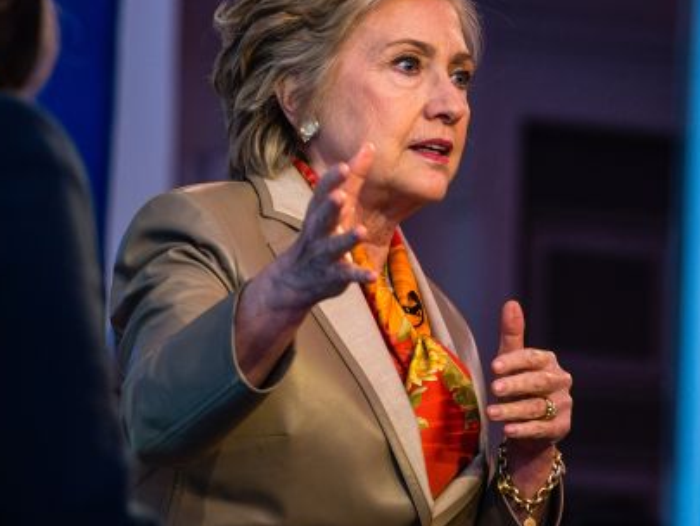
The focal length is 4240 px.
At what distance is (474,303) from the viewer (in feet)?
49.6

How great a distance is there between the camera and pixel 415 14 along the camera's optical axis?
5.03 meters

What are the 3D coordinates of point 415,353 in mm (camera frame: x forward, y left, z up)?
(4759, -74, -102)

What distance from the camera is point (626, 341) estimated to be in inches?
636

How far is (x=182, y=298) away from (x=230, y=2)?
976mm

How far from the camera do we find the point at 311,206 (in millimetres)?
3898

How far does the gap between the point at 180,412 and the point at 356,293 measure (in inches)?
28.8

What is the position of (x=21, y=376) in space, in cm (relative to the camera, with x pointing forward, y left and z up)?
(273, 21, -7)

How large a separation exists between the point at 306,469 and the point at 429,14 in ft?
2.86

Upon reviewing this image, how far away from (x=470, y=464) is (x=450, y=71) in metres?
0.57

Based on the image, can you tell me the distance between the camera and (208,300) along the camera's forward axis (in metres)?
4.38

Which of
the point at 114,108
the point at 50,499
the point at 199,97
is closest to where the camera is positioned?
the point at 50,499

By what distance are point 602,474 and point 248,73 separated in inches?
425

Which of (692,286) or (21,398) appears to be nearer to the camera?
(21,398)

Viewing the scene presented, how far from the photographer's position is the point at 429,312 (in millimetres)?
5025

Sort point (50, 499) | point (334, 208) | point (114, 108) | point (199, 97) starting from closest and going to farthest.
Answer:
point (50, 499) → point (334, 208) → point (114, 108) → point (199, 97)

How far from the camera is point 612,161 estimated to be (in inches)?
630

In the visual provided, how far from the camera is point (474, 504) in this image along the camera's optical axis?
4.75m

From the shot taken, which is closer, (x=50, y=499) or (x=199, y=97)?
(x=50, y=499)

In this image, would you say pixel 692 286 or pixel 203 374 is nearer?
pixel 203 374

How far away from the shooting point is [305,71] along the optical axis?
16.4ft

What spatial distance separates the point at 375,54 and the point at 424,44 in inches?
2.7

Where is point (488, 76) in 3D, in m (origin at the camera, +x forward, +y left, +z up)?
(14.87, -0.49, 0.65)
